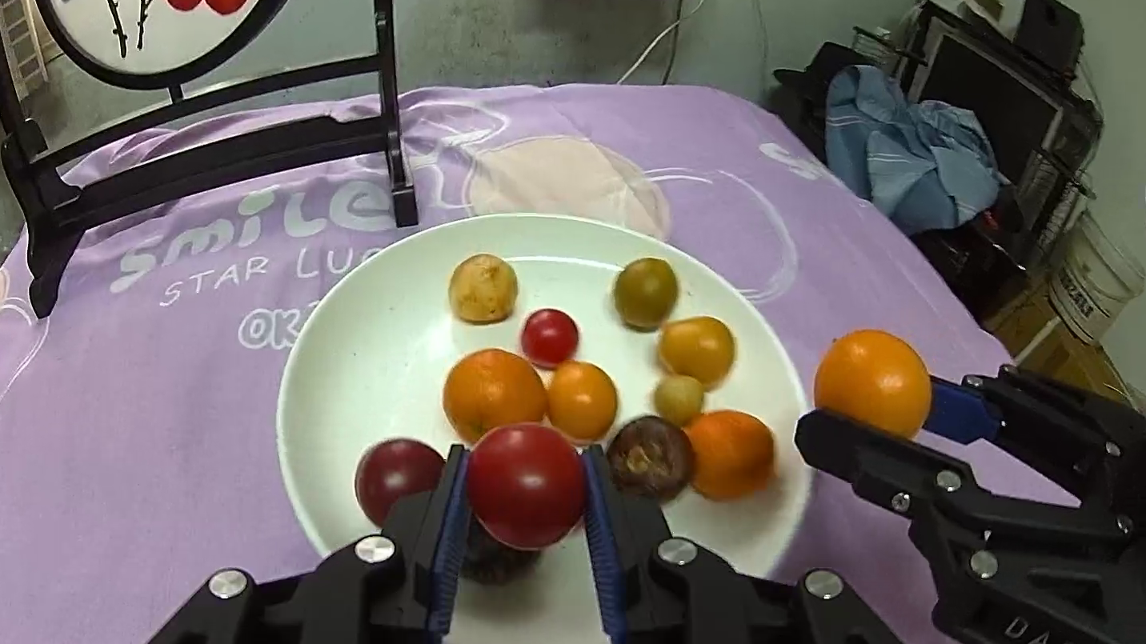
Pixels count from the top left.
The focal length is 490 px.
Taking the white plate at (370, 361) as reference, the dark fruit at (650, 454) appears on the right side in the photo.
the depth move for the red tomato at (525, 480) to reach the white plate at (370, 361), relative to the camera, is farther
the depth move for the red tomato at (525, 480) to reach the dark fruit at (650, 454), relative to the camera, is farther
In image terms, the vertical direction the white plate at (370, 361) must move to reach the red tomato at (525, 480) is down.
